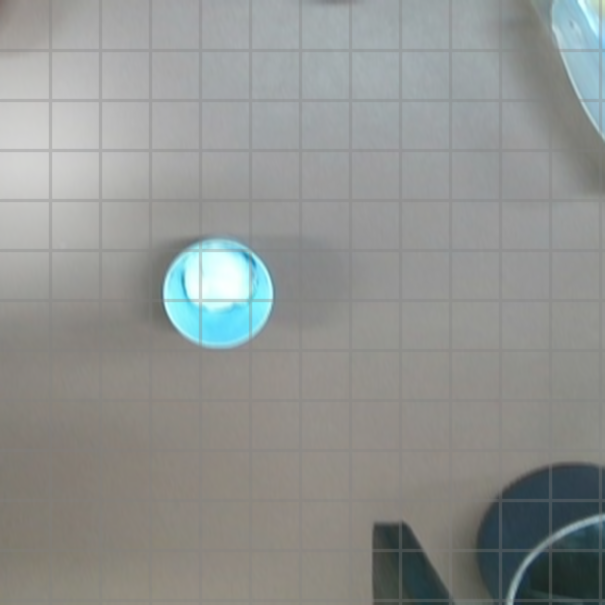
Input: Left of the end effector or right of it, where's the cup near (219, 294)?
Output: Hmm, right.
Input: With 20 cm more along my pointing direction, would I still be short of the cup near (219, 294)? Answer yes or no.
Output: yes
